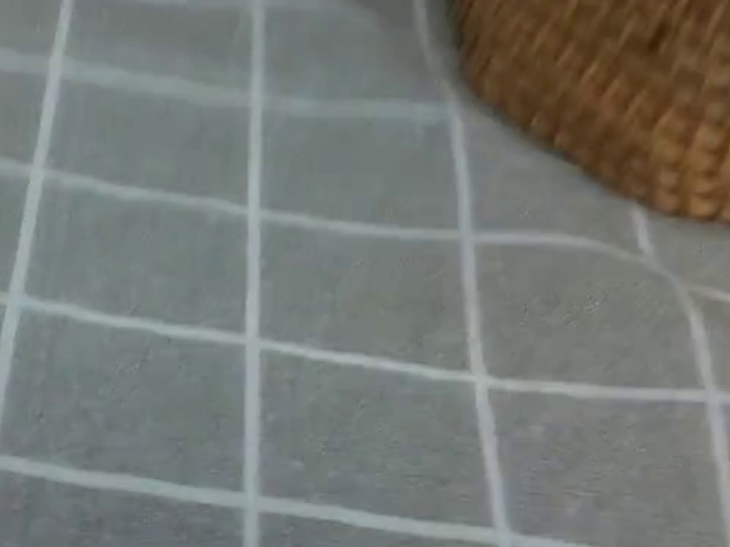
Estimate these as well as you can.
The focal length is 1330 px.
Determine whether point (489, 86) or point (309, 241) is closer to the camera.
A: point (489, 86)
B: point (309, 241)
B
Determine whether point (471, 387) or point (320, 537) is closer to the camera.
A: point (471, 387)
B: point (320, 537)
B
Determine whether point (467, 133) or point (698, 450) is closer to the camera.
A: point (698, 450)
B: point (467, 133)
A
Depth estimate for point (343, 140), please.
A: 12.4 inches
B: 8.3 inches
A
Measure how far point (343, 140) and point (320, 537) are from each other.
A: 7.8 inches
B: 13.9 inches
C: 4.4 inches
C
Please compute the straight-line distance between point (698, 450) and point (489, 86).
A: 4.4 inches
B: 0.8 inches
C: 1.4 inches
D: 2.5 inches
A
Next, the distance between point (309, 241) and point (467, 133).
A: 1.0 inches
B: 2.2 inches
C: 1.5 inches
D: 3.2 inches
B
